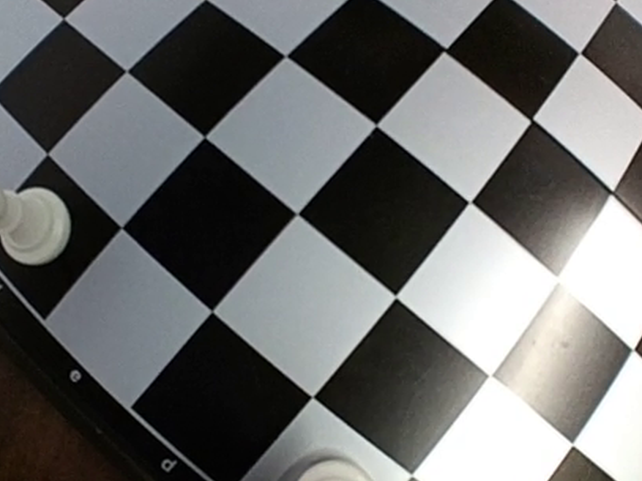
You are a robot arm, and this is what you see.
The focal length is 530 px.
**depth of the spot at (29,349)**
120 millimetres

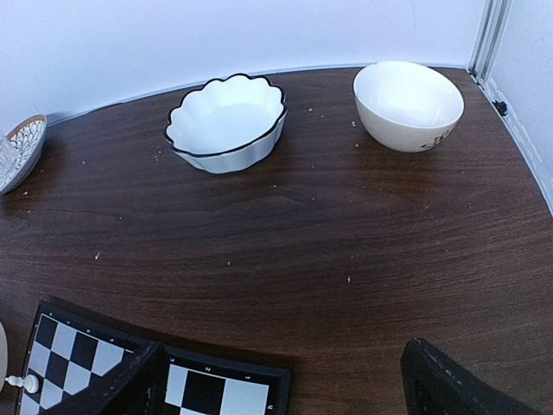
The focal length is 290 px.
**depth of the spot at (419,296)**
219 millimetres

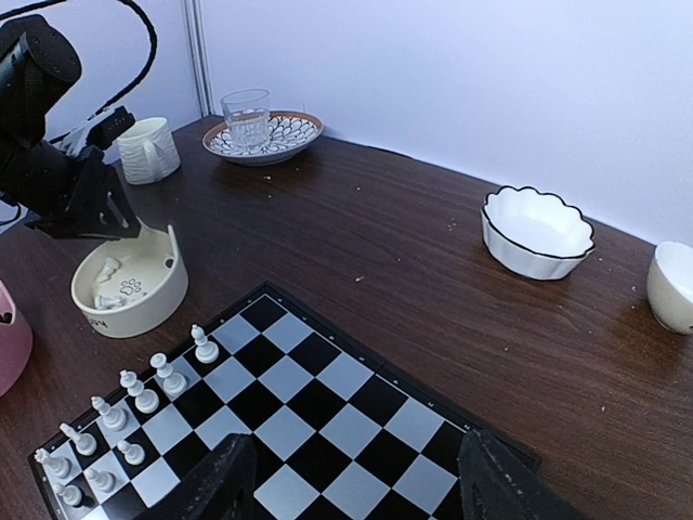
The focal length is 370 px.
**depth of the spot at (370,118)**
615 millimetres

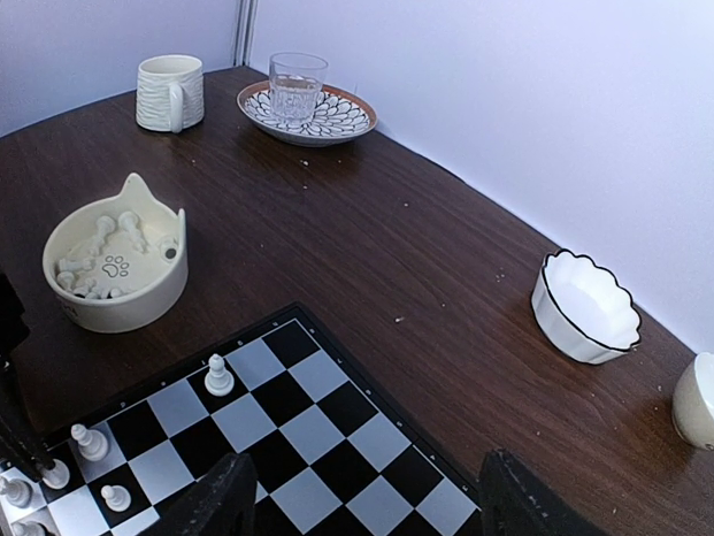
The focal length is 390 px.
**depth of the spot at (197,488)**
72 millimetres

